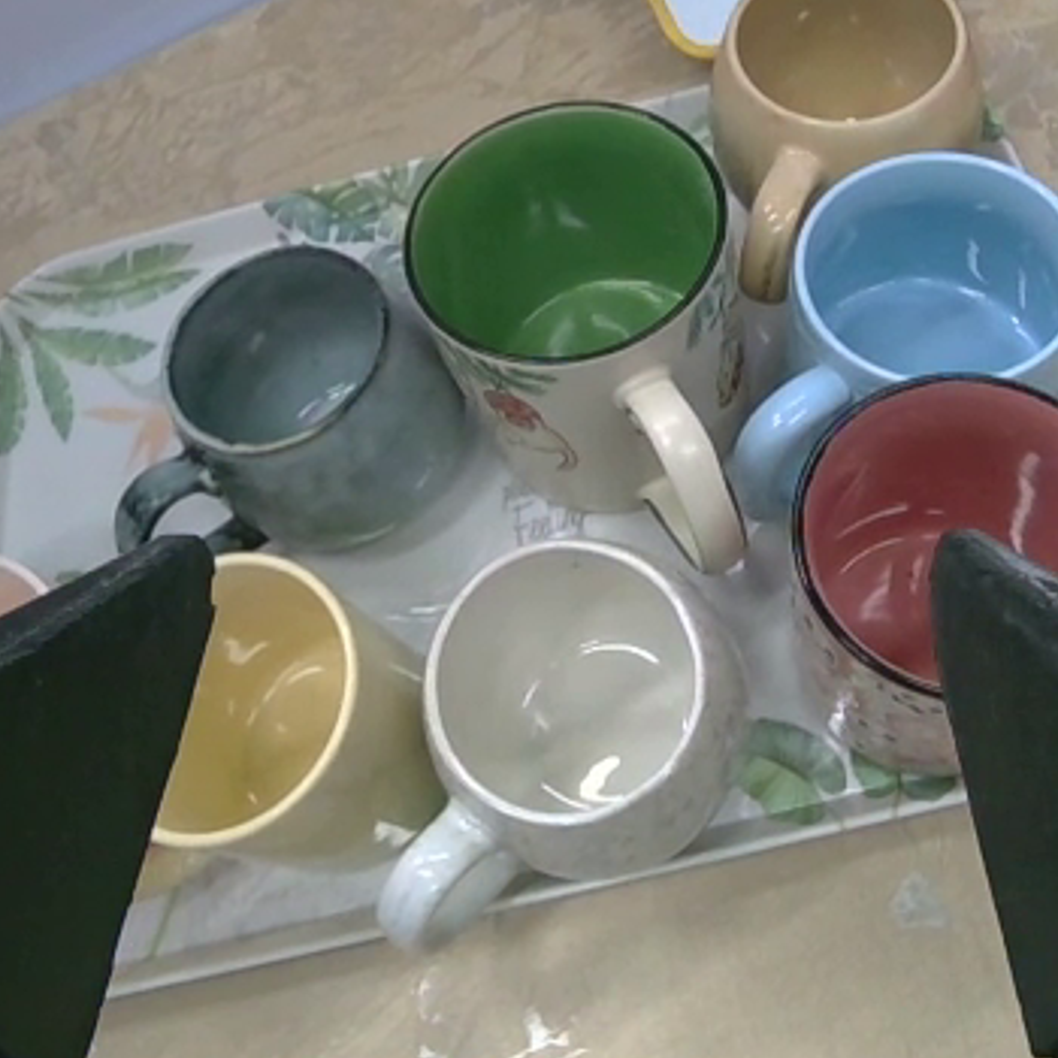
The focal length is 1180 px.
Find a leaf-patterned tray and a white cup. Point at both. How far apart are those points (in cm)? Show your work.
Leaf-patterned tray: at (61, 421), depth ≈ 49.8 cm
White cup: at (587, 684), depth ≈ 40.0 cm
Offset across the image ≈ 24.3 cm
Depth offset = 49.8 - 40.0 = 9.8 cm
Distance = √(offset across the image² + depth offset²) = √(24.3² + 9.8²) = 26.2 cm
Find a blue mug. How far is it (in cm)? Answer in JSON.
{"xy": [941, 261], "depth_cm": 43.8}
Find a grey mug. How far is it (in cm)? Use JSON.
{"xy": [285, 376], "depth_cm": 44.3}
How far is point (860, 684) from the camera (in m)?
0.30
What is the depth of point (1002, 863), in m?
0.12
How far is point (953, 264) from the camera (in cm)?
43.8
